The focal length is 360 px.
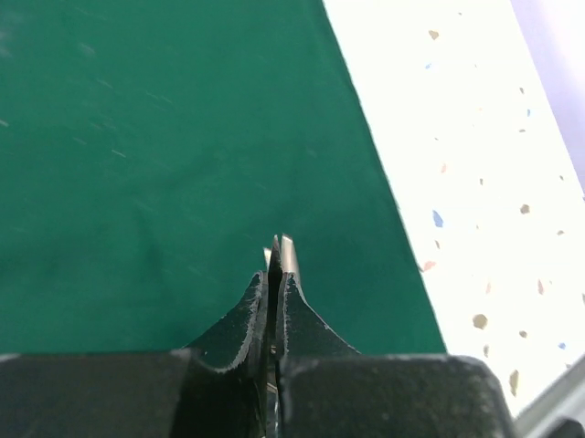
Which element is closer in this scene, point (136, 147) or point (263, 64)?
point (136, 147)

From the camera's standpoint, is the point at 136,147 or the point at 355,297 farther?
the point at 355,297

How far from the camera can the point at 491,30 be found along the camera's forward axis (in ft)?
1.321

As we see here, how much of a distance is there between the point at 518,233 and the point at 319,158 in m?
0.234

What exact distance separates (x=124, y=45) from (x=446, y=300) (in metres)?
0.314

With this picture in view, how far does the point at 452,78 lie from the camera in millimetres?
359

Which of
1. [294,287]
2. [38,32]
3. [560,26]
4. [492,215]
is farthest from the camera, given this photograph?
[560,26]

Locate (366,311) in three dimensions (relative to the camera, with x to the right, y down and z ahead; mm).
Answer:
(52, 68, 270)

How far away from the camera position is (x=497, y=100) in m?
0.384

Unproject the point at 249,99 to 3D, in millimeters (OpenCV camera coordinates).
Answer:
(-36, -90, 261)

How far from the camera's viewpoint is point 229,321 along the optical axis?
0.094 meters

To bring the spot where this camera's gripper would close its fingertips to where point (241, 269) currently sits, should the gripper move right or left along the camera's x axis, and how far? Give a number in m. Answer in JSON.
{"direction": "left", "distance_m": 0.029}

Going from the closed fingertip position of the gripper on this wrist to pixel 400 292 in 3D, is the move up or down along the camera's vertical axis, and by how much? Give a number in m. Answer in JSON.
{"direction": "down", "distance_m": 0.032}

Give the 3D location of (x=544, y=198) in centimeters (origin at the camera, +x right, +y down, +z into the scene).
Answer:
(27.1, -2.6, 38.9)

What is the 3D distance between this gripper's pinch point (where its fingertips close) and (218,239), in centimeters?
9.8

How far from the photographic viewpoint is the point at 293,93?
0.277 m

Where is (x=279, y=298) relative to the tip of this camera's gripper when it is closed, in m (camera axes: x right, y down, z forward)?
(0.002, 0.000, -0.035)

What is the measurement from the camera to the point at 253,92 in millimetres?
263

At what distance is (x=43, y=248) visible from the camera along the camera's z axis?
7.64 inches

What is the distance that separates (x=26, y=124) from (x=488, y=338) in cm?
38.5

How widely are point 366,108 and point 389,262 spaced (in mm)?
133

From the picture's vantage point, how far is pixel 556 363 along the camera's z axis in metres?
0.352

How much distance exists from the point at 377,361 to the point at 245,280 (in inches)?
8.25

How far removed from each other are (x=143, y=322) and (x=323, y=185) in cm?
15.5

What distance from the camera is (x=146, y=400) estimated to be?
0.031m

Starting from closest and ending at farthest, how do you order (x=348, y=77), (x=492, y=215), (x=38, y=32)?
1. (x=38, y=32)
2. (x=348, y=77)
3. (x=492, y=215)

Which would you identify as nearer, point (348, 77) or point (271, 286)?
point (271, 286)
